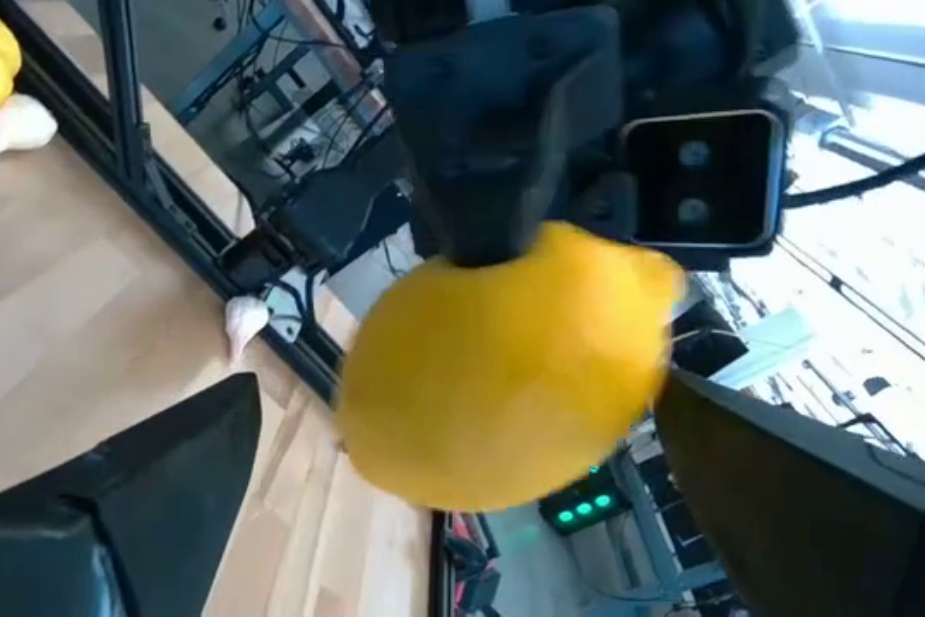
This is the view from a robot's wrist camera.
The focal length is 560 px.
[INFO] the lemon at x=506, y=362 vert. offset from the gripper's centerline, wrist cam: Up by 1.3 cm.
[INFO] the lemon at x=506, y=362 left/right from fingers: Right by 0.8 cm.
